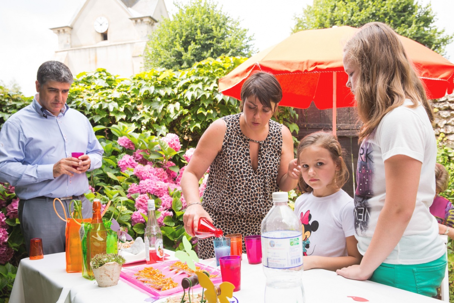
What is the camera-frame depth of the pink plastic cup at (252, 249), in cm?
155.3
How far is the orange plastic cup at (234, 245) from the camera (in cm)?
147.5
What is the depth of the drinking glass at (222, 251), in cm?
140.9
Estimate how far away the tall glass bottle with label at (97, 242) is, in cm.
147.8
